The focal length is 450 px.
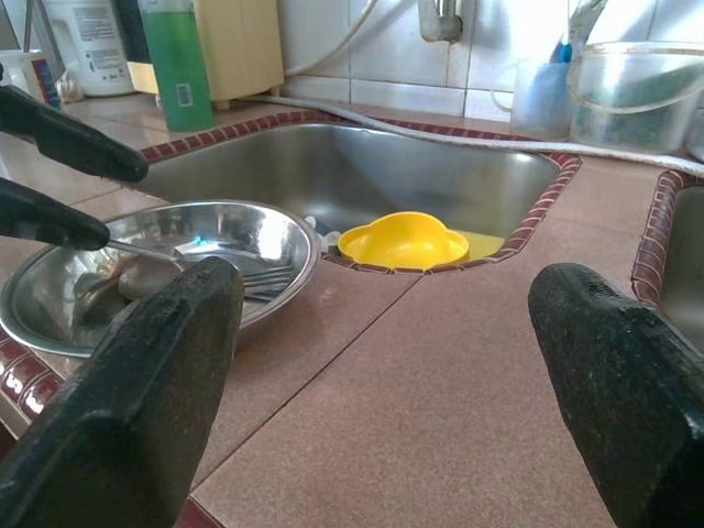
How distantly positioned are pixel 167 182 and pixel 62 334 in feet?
1.152

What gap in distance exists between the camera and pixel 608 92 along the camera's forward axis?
406mm

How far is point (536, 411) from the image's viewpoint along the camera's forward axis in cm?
17.0

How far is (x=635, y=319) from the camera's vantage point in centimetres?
7.0

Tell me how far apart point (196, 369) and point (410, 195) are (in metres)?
0.550

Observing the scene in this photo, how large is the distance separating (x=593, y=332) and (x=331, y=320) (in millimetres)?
157

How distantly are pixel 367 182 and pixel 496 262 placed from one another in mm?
387

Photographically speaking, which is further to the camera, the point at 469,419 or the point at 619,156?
the point at 619,156

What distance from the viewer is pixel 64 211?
0.208 metres

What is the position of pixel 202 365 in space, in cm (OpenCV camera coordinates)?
(-2.5, 1.8, 7.4)

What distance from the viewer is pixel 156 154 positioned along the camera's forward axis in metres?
0.505

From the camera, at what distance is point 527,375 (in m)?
0.187

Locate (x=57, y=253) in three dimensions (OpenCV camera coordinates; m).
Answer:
(-0.155, -0.002, 0.231)

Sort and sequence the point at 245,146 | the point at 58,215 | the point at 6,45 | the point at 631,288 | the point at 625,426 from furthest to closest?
1. the point at 6,45
2. the point at 245,146
3. the point at 631,288
4. the point at 58,215
5. the point at 625,426

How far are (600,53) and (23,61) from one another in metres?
0.672

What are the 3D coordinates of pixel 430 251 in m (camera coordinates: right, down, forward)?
(0.086, -0.008, 0.495)

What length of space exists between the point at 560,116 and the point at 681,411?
0.505 metres

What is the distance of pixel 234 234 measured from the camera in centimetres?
27.8

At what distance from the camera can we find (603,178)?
0.390 meters

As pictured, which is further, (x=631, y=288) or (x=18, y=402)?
(x=631, y=288)

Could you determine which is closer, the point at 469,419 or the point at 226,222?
the point at 469,419

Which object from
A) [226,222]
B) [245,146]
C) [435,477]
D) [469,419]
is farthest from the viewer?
[245,146]

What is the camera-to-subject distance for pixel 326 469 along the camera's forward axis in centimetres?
15.1
